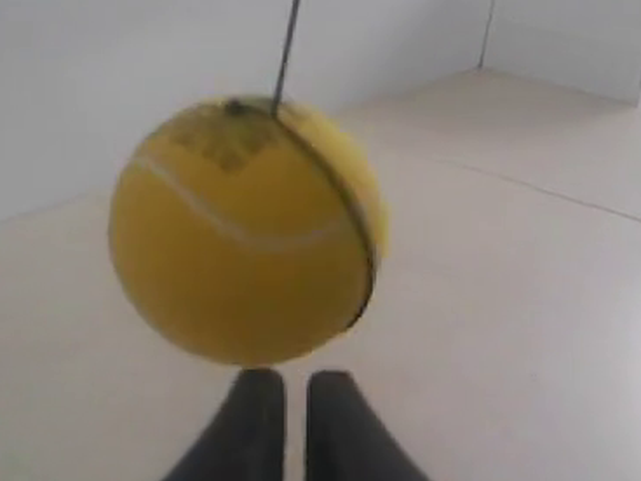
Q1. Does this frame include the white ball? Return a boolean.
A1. False

